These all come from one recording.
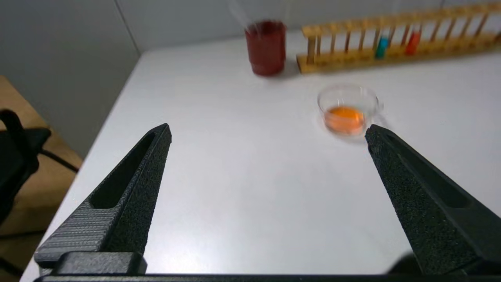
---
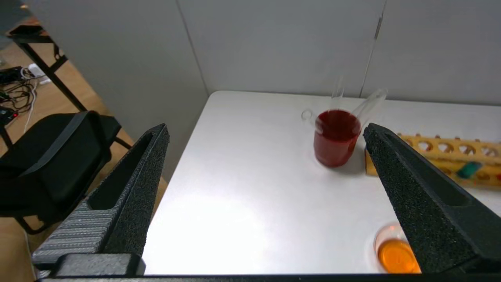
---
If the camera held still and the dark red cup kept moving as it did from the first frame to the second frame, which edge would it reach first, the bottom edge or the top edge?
the bottom edge
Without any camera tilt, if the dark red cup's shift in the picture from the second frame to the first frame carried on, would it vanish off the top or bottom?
top
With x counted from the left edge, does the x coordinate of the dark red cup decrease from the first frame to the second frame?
no
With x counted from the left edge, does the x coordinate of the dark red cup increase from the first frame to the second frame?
yes
